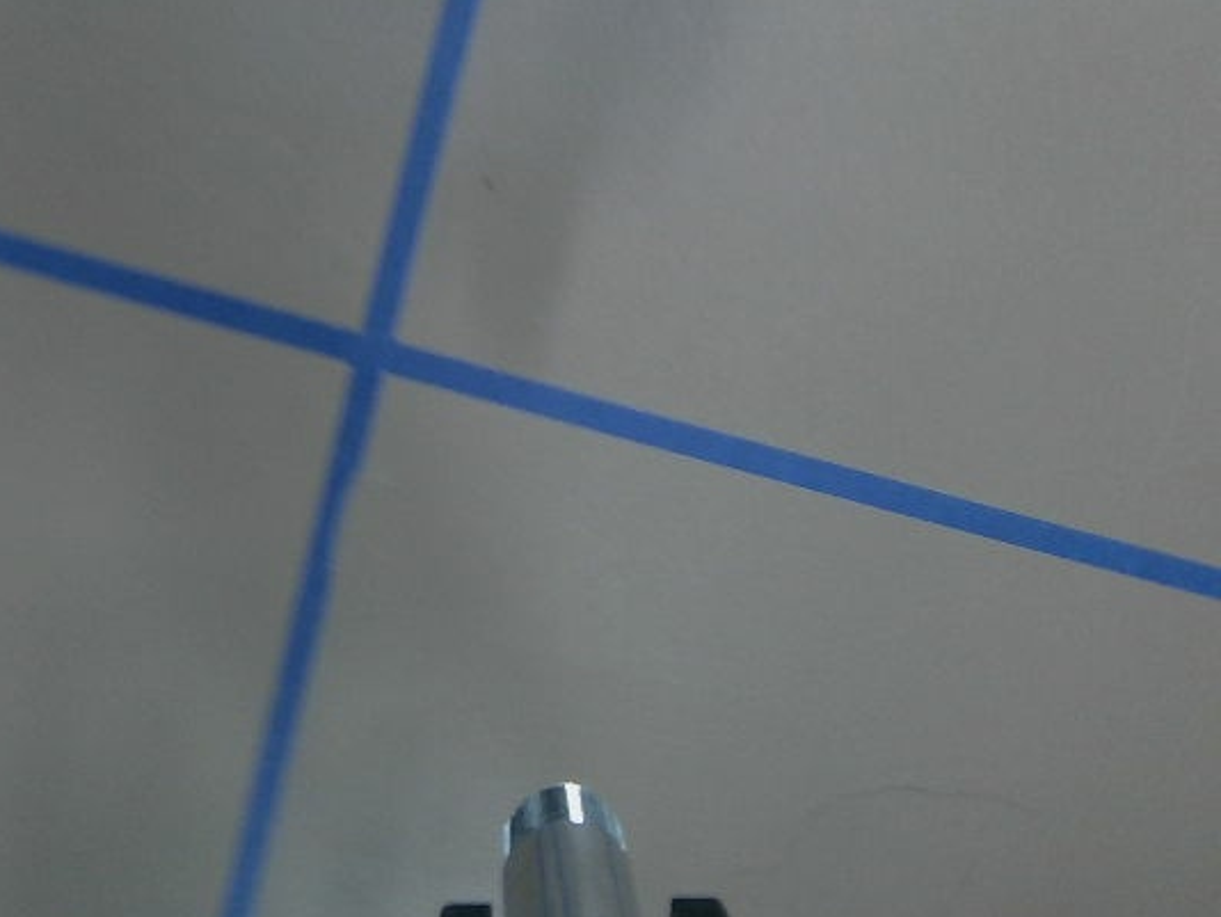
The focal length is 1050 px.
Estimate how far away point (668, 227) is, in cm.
31.4
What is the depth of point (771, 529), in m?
0.33
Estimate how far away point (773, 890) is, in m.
0.35
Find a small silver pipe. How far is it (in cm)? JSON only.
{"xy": [568, 870], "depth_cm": 16.3}
